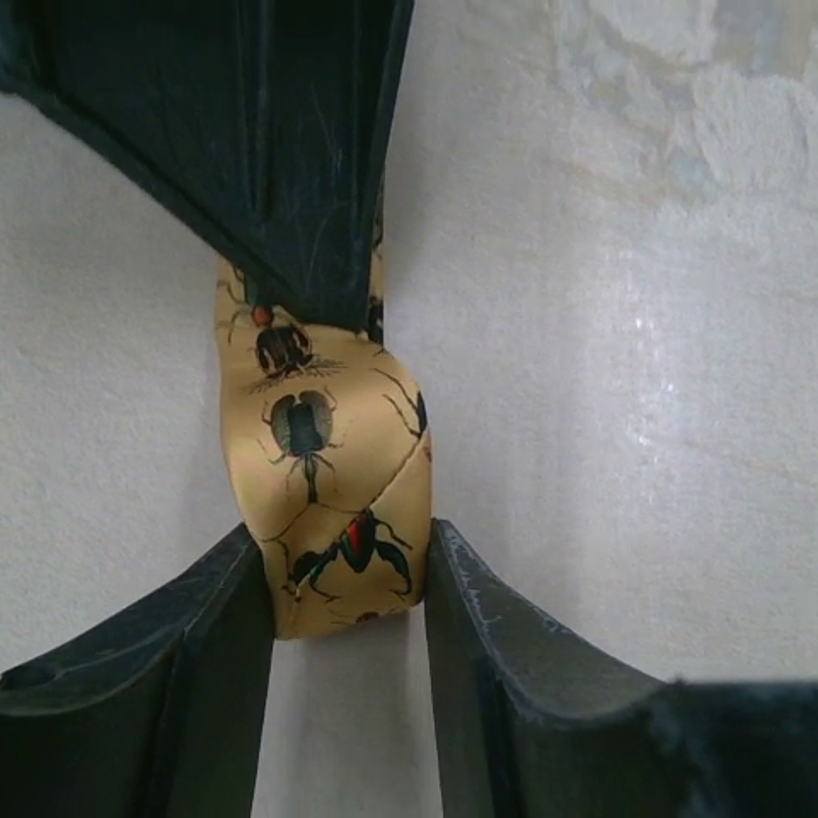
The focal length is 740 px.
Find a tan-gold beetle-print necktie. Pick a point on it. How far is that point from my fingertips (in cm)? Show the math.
Where the fingertips would meet: pixel (351, 533), depth ≈ 14.8 cm
Tan-gold beetle-print necktie: pixel (326, 416), depth ≈ 12.6 cm
Ahead = object depth - fingertip depth = 12.6 - 14.8 = -2.2 cm
Right of the fingertips ≈ -0.3 cm
Down from the fingertips ≈ -2.4 cm
Straight-line distance = √(ahead² + right² + down²) = √((-2.2)² + (-0.3)² + (-2.4)²) = 3.3 cm
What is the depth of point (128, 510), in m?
0.173
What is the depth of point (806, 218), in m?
0.184
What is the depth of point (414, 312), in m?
0.180
